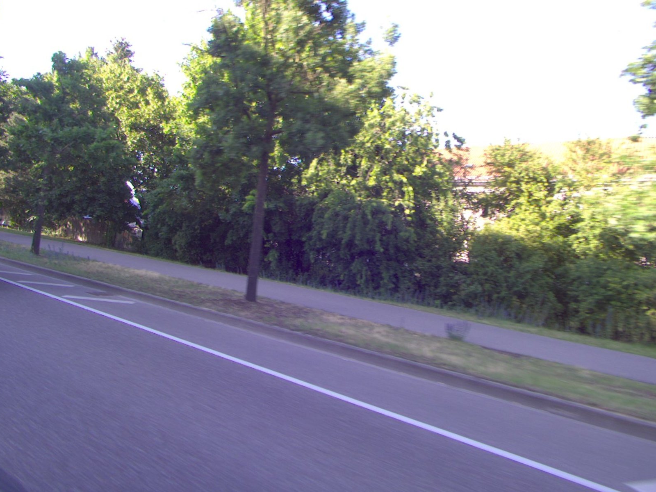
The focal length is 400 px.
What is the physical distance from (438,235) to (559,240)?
4559 mm

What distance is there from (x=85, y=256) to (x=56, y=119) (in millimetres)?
5034

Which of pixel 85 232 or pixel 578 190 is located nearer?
pixel 578 190

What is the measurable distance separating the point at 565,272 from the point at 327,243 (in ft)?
30.9

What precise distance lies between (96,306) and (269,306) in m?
3.36

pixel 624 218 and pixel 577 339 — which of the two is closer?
pixel 624 218

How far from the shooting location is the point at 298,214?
1732 centimetres

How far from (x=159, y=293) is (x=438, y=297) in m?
10.2

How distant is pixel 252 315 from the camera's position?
308 inches

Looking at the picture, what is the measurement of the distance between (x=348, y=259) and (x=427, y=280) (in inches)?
137

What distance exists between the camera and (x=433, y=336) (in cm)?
855

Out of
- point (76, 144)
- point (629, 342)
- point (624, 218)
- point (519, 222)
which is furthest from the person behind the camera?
point (519, 222)

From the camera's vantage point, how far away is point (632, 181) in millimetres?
6145

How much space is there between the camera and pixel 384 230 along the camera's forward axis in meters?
17.1

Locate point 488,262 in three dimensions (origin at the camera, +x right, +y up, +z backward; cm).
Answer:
(561, -56, -1384)

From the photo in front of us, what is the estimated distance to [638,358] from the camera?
8.74 meters

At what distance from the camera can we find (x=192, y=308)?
26.6ft

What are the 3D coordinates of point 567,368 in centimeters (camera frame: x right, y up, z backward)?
(421, -208, -688)

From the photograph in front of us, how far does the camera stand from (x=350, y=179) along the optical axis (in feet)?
55.2

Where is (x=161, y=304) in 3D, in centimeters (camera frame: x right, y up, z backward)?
(-345, -118, -855)

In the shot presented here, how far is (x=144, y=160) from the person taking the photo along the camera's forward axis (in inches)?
923

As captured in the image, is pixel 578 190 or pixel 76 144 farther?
pixel 578 190

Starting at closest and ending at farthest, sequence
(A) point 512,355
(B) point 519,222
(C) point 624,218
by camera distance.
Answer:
1. (C) point 624,218
2. (A) point 512,355
3. (B) point 519,222
